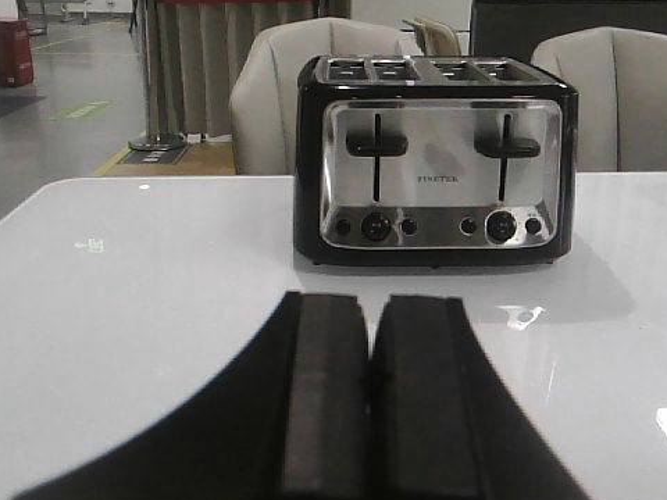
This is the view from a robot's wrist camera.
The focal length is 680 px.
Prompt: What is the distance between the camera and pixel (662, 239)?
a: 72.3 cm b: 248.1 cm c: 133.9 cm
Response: a

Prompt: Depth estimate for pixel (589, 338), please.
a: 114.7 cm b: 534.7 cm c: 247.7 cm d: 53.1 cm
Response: d

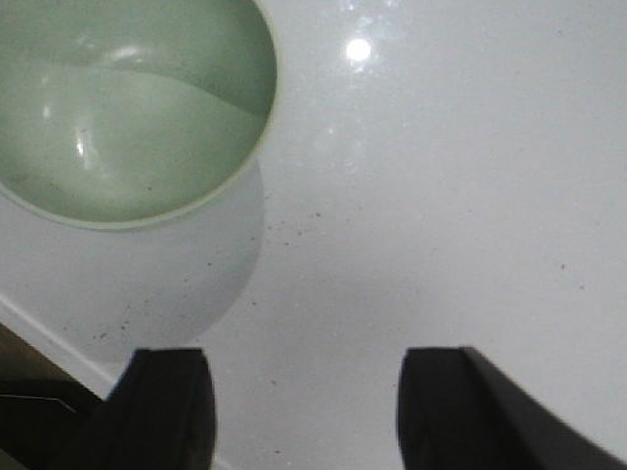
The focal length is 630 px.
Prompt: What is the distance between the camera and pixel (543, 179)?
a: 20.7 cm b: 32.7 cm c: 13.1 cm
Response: b

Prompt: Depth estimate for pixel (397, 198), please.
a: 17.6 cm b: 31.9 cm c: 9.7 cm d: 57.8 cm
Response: b

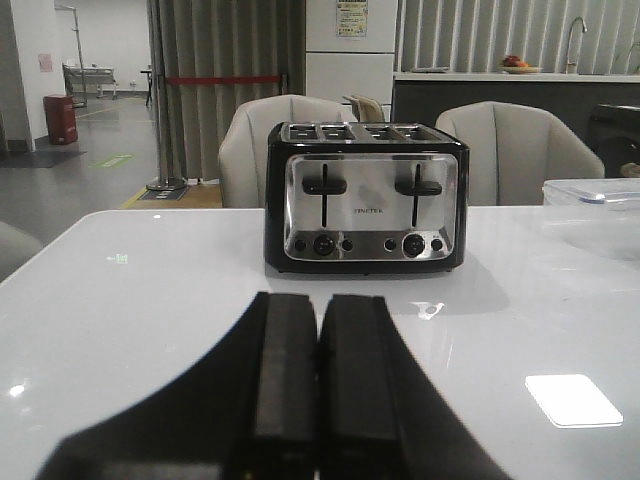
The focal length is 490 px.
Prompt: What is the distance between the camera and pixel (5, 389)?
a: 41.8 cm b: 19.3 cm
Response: a

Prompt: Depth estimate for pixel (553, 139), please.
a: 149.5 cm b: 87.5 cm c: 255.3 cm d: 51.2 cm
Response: a

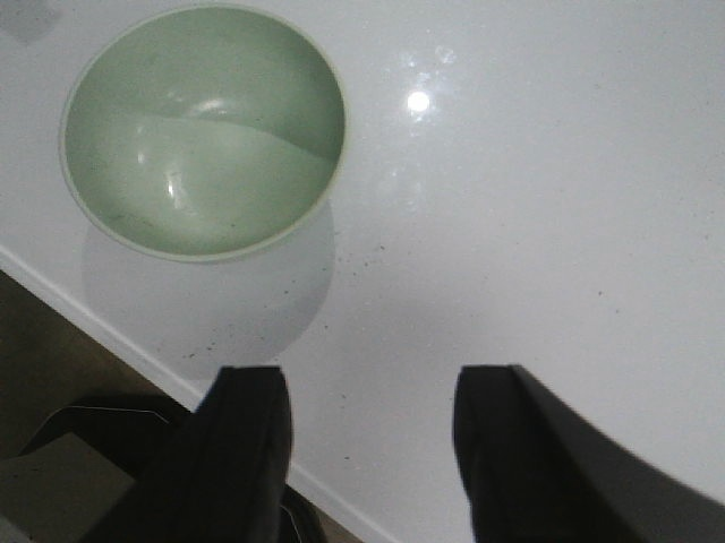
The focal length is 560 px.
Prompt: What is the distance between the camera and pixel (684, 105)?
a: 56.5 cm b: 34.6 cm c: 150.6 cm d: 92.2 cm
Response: b

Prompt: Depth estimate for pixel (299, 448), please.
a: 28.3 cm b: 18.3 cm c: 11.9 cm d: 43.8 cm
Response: a

